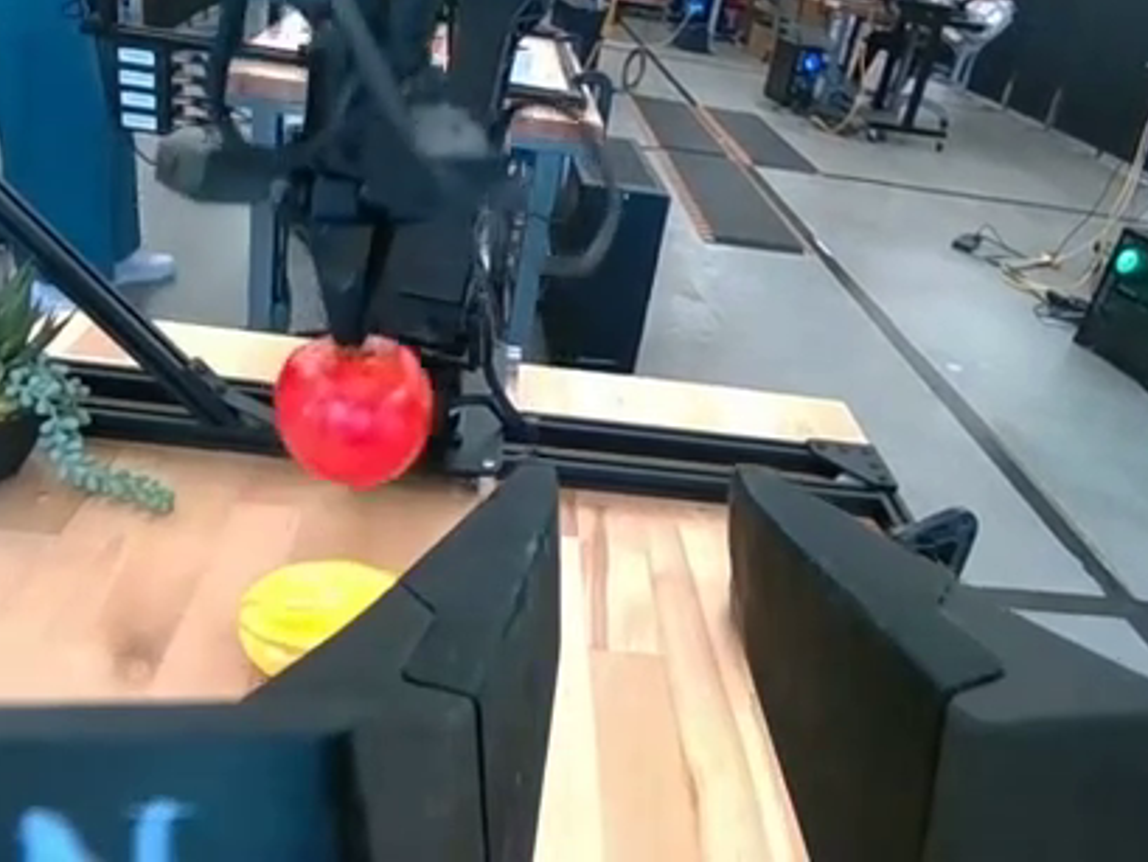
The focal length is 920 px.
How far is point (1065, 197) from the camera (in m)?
5.332
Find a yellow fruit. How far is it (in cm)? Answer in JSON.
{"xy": [307, 599], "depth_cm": 48.1}
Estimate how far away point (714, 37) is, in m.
5.899
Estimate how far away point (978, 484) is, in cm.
245.2
